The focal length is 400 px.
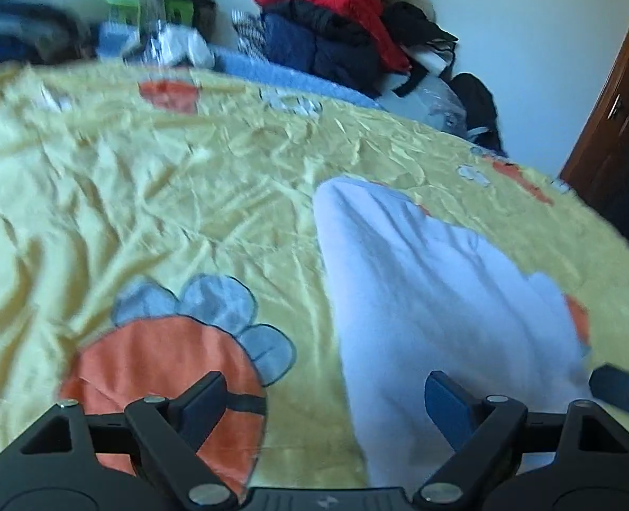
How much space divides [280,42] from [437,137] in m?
0.933

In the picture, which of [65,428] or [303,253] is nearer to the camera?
[65,428]

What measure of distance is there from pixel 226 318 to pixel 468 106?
184.5 centimetres

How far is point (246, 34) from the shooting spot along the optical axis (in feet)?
4.424

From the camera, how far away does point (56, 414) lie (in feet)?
0.252

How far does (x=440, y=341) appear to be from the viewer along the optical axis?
0.183 meters

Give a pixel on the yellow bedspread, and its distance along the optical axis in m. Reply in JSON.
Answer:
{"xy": [119, 185], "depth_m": 0.265}

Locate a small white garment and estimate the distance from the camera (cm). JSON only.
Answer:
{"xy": [431, 291], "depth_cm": 21.5}

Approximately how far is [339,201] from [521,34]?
198.3 cm

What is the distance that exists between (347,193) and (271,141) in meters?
0.159

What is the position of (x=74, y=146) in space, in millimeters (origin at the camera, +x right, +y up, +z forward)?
(-205, 96, 286)

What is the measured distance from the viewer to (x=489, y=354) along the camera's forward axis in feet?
0.603

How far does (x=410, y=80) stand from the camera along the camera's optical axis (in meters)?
1.534

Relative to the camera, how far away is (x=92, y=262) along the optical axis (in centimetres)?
19.9

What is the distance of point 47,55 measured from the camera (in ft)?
1.437

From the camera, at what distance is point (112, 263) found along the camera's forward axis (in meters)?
0.204

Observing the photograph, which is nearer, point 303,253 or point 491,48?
point 303,253

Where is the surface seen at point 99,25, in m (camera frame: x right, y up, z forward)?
(-0.567, 0.616, 0.801)

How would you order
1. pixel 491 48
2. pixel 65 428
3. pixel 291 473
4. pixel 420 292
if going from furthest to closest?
pixel 491 48, pixel 420 292, pixel 291 473, pixel 65 428
